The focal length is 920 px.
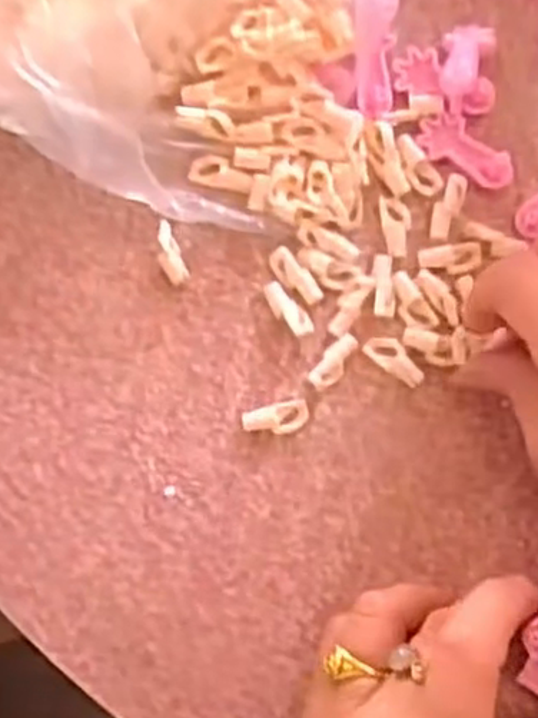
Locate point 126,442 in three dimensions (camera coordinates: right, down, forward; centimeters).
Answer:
(-5.4, 3.2, 34.9)

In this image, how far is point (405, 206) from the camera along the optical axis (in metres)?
0.362

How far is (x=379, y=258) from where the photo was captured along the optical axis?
35.5cm

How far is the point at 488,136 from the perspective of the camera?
0.371 m

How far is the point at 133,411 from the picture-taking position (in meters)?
0.351

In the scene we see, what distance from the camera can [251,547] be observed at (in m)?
0.341

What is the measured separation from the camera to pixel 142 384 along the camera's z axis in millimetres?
354

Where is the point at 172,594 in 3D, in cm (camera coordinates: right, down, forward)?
(-3.6, 8.7, 33.7)

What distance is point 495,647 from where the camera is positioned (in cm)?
26.0

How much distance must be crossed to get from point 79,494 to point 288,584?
0.086 metres

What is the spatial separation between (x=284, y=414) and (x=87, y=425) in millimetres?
75

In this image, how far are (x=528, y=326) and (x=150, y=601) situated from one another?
16.8cm

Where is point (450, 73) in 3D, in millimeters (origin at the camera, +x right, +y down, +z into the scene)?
(69, -109, 360)

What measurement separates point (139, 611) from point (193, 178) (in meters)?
0.166

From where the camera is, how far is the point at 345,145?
0.356m

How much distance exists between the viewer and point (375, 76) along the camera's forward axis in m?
0.368

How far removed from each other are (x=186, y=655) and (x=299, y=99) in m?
0.211

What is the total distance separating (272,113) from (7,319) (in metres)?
0.129
